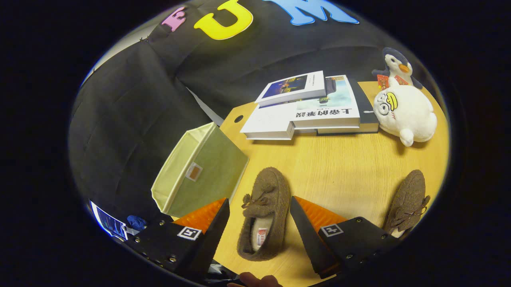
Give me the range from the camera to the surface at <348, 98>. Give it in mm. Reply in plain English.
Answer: The distance between the lens and the surface at <348, 98> is 240 mm.
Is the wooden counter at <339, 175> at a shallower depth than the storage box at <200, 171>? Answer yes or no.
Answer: yes
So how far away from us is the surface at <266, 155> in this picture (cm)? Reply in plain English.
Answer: Measured from the camera, the surface at <266, 155> is 38.1 cm away.
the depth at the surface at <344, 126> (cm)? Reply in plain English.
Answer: Measured from the camera, the surface at <344, 126> is 24.1 cm away.
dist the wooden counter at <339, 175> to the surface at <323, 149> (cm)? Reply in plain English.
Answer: Measured point to point, the wooden counter at <339, 175> and the surface at <323, 149> are 8.6 cm apart.
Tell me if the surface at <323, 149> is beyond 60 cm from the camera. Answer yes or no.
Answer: no
